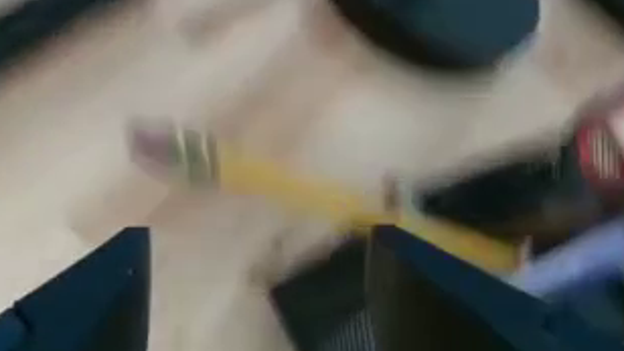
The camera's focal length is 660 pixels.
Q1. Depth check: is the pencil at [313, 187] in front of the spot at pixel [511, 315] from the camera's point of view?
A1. No.

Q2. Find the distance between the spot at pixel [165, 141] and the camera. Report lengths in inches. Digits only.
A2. 12.0

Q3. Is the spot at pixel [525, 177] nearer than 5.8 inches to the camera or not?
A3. No.

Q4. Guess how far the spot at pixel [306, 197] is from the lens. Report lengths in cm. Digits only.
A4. 32.1

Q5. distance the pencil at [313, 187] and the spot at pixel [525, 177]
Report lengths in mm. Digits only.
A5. 99

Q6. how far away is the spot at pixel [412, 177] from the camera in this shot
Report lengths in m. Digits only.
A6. 0.369

